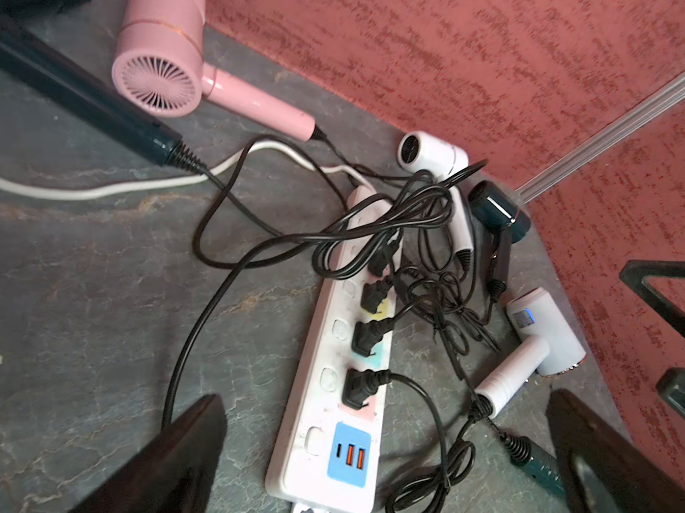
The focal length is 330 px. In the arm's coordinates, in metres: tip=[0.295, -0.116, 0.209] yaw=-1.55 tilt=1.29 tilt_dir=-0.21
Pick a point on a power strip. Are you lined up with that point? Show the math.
Power strip: at (322, 469)
Going straight down, the gripper lands at: (192, 483)
Offset right in the image ≈ 0.075 m
Offset up in the image ≈ 0.009 m
Image right, in the arm's axes = (cos(yaw), sin(yaw)) = (cos(-1.55), sin(-1.55)) = (0.021, -1.000)
Image up, in the arm's axes = (-sin(yaw), cos(yaw)) = (1.000, 0.021)
Move = offset right * image right + offset up * image up = 0.075 * (0.021, -1.000) + 0.009 * (1.000, 0.021) = (0.011, -0.075) m
Target = tip + move = (0.295, -0.116) + (0.011, -0.075) = (0.306, -0.191) m
Distance to move = sqrt(0.011^2 + (-0.075)^2) = 0.076 m
Lined up (within 0.02 m)? 0.076 >= 0.02, so no
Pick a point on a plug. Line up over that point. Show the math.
Plug: at (361, 385)
Going straight down, the gripper lands at: (192, 483)
Offset right in the image ≈ 0.090 m
Offset up in the image ≈ 0.059 m
Image right, in the arm's axes = (cos(yaw), sin(yaw)) = (cos(-1.55), sin(-1.55)) = (0.021, -1.000)
Image up, in the arm's axes = (-sin(yaw), cos(yaw)) = (1.000, 0.021)
Move = offset right * image right + offset up * image up = 0.090 * (0.021, -1.000) + 0.059 * (1.000, 0.021) = (0.061, -0.089) m
Target = tip + move = (0.295, -0.116) + (0.061, -0.089) = (0.356, -0.205) m
Distance to move = sqrt(0.061^2 + (-0.089)^2) = 0.108 m
Already lined up (within 0.02 m)? 0.108 >= 0.02, so no
